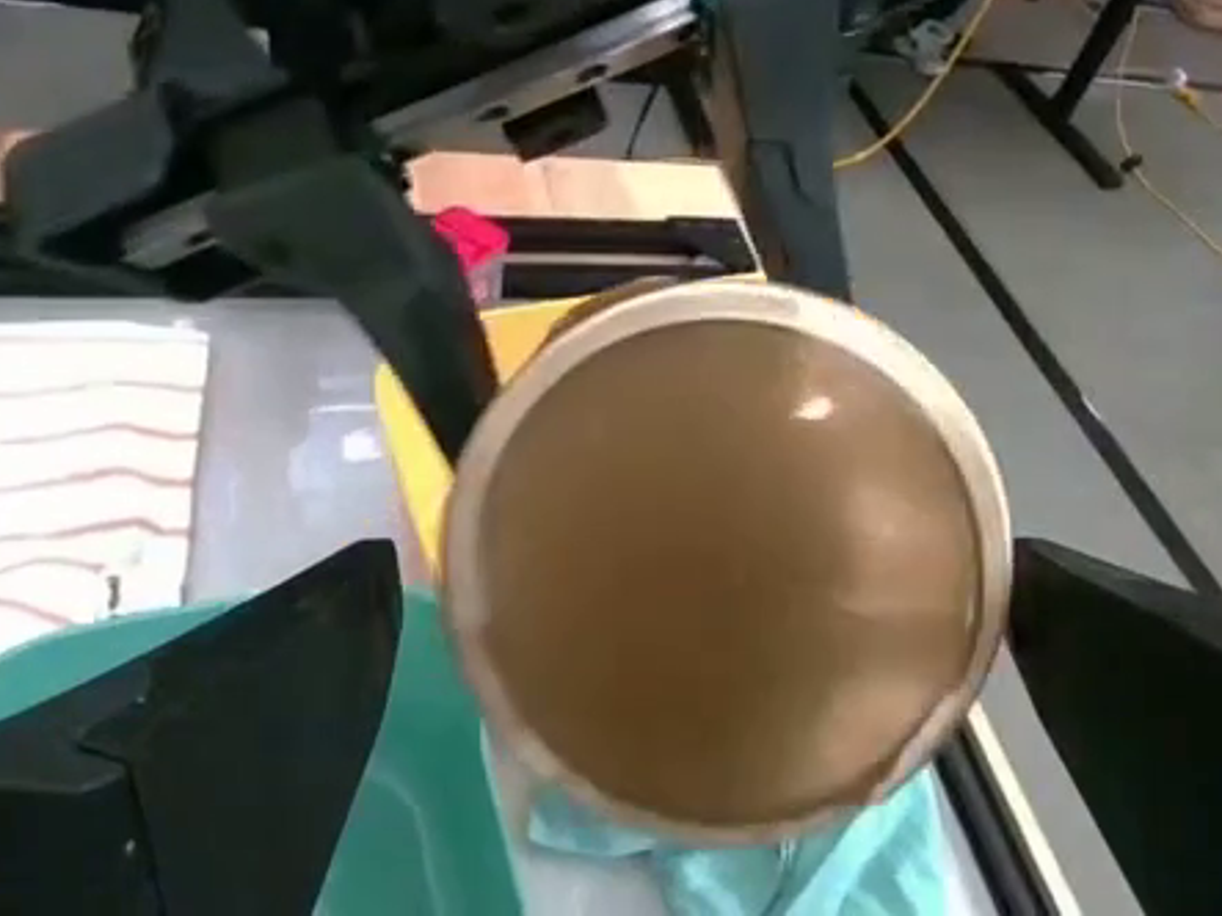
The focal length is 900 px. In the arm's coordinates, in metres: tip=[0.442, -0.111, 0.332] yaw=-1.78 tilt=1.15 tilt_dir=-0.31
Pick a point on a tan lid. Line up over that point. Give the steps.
Tan lid: pixel (724, 572)
Where the gripper would land: (715, 572)
Gap right in the image ≈ -0.002 m
Gap up in the image ≈ -0.006 m
Image right, in the arm's axes = (cos(yaw), sin(yaw)) = (cos(-1.78), sin(-1.78)) = (-0.208, -0.978)
Image up, in the arm's axes = (-sin(yaw), cos(yaw)) = (0.978, -0.208)
Move = gap right · image right + gap up · image up = -0.002 · (-0.208, -0.978) + (-0.006) · (0.978, -0.208) = (-0.005, 0.003) m
Goal = tip + move = (0.442, -0.111) + (-0.005, 0.003) = (0.437, -0.108) m
Length of the move = √((-0.005)² + 0.003²) = 0.006 m
Already lined up (within 0.02 m)? 0.006 < 0.02, so yes
